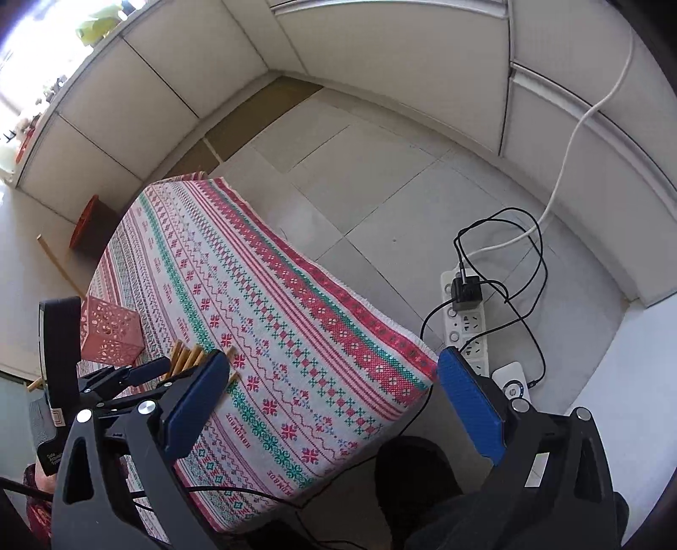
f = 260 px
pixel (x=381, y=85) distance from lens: 516 millimeters
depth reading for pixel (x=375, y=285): 492 millimeters
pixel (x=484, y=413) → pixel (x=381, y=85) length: 702 millimeters
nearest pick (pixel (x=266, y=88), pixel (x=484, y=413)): pixel (x=484, y=413)
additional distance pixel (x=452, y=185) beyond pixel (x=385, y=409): 323 millimeters
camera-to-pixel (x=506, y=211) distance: 441 millimeters
